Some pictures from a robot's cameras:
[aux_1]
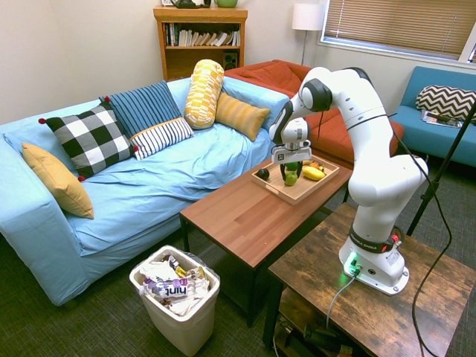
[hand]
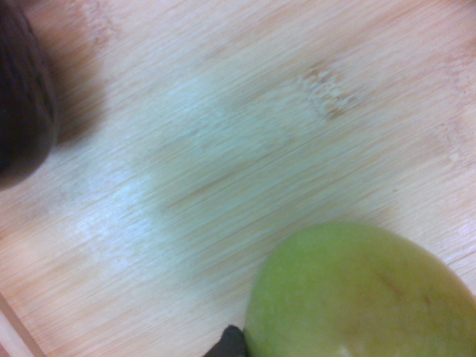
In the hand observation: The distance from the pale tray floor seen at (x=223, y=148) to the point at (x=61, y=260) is 7 cm.
